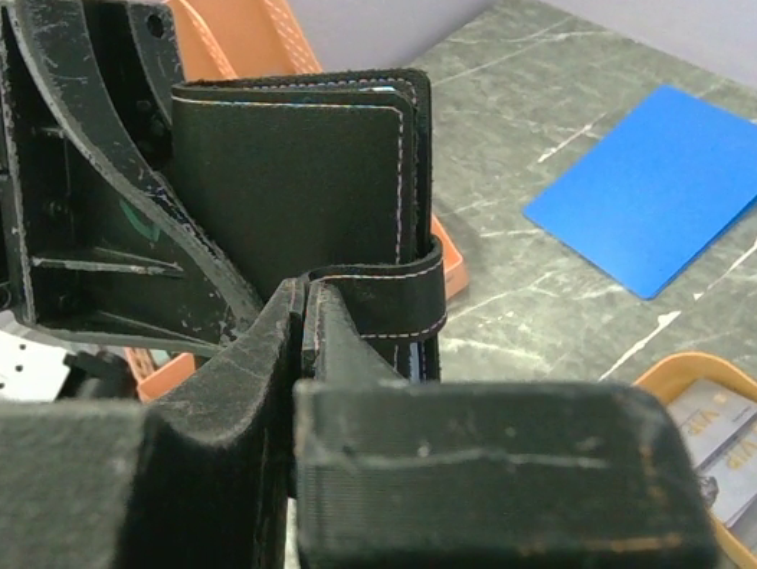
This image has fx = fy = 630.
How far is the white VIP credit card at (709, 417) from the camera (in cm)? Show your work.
Real span ≈ 4.7 cm
Endpoints: (685, 391), (729, 438)
Span in the image = sqrt((729 - 685)^2 + (438 - 391)^2) = 64 px
Distance = focal length * real span / span in the image = 630 * 4.7 / 64 = 46.3 cm
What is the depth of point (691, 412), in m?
0.485
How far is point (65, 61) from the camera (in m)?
0.172
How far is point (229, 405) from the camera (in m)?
0.079
